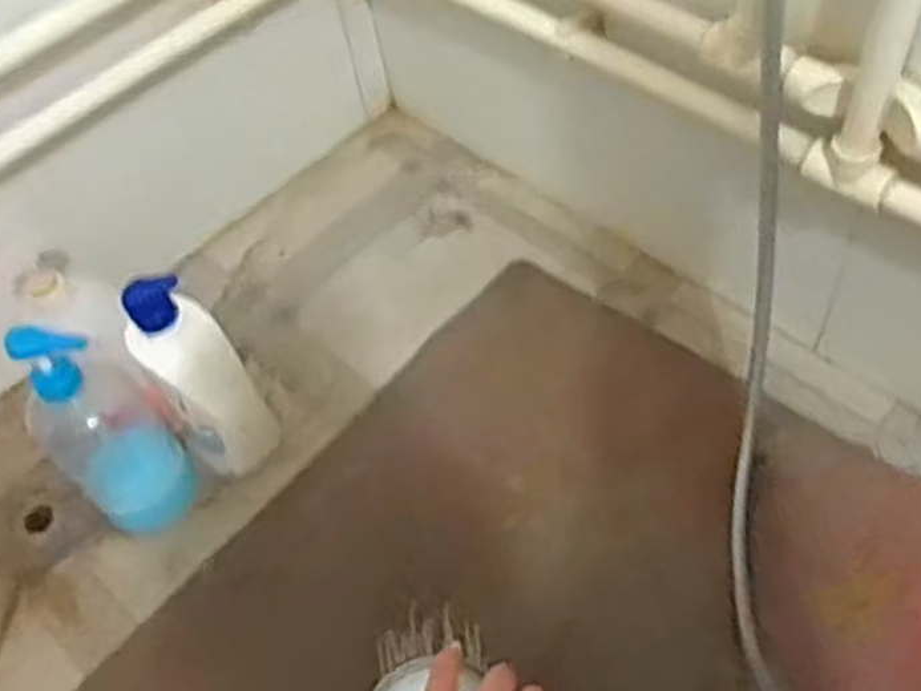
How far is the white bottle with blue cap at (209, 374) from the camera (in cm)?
85.2
